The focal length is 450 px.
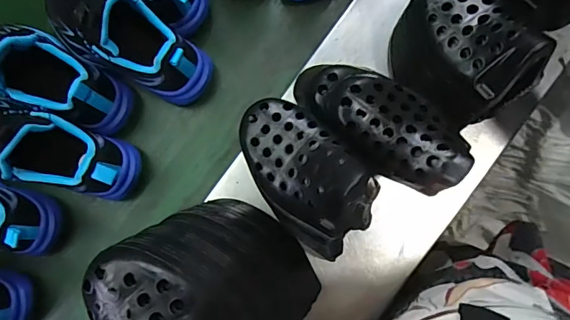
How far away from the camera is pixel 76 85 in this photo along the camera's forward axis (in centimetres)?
45.5

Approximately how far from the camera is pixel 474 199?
2.723 feet

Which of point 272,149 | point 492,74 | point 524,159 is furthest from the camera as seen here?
point 524,159

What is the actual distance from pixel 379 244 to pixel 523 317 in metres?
0.20

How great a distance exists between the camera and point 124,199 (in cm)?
54.7

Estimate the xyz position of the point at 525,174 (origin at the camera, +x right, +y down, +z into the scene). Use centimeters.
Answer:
(38.3, 2.3, 73.7)

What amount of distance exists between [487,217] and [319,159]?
632 mm

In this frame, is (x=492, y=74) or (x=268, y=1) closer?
(x=492, y=74)

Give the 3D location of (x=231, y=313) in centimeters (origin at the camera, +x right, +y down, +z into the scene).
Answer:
(-3.9, 10.9, 31.6)

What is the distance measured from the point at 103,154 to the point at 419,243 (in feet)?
1.21

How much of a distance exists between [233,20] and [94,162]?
254 millimetres

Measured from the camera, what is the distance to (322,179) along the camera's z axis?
0.34 m

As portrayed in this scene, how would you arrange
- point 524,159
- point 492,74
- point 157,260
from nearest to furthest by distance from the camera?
point 157,260, point 492,74, point 524,159

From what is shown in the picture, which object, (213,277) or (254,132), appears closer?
(213,277)

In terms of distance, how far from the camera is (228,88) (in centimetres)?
56.0

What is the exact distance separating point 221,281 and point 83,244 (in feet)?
1.03

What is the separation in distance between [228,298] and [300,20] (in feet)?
1.24

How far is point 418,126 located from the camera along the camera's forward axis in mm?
364

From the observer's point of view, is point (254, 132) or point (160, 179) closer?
point (254, 132)

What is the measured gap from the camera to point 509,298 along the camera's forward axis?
0.38 m

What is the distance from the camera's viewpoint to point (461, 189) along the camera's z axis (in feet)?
1.67

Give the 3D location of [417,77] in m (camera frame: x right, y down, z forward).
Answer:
(0.135, -0.085, 0.469)

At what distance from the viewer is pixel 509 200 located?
0.79 m
